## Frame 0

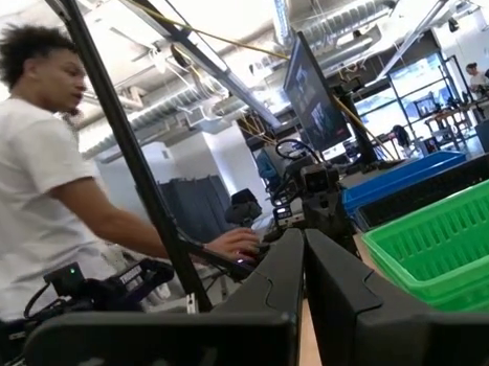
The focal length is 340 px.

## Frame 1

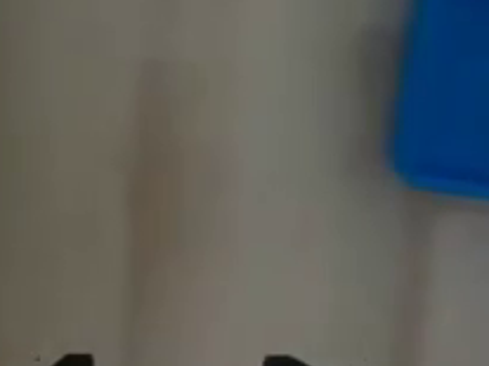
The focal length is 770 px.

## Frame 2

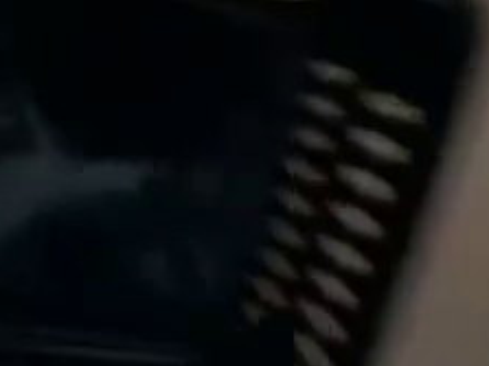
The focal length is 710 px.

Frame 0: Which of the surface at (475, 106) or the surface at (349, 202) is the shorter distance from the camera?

surface at (349, 202)

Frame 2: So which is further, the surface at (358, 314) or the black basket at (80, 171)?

black basket at (80, 171)

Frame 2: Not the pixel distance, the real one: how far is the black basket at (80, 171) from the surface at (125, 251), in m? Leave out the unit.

0.02

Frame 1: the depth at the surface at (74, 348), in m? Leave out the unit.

0.33

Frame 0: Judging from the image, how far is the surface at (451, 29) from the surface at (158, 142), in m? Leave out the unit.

4.58

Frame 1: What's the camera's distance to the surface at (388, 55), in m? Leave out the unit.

0.36

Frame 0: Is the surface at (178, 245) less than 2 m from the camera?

yep

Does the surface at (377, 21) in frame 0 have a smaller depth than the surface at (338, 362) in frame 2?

nope

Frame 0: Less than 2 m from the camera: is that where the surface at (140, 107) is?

nope

